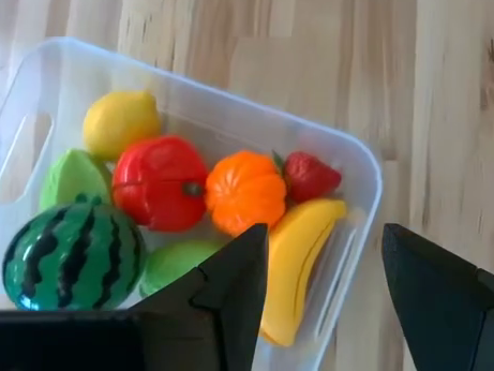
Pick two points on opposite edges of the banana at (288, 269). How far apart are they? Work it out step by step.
Physical size ≈ 8.5 cm
Edge pixels: (262, 334), (318, 198)
Size in pixels = √((318 - 262)² + (334 - 198)²) = 147 px
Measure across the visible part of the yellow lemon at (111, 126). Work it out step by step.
Physical size ≈ 4.8 cm
Edge pixels: (85, 142), (154, 101)
Size in pixels = √((154 - 85)² + (142 - 101)²) = 80 px
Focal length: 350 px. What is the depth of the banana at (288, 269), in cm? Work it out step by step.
Distance from the camera = focal length · physical size / size in pixels = 350 · 8.5 / 147 = 20.2 cm
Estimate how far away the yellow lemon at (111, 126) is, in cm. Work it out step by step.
Distance from the camera = focal length · physical size / size in pixels = 350 · 4.8 / 80 = 21.0 cm
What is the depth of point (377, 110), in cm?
22.4
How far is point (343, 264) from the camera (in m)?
0.23
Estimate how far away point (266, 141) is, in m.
0.24
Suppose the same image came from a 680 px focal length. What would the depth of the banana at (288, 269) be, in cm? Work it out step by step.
Distance from the camera = focal length · physical size / size in pixels = 680 · 8.5 / 147 = 39.3 cm
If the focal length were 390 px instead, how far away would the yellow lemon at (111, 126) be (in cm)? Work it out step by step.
Distance from the camera = focal length · physical size / size in pixels = 390 · 4.8 / 80 = 23.4 cm
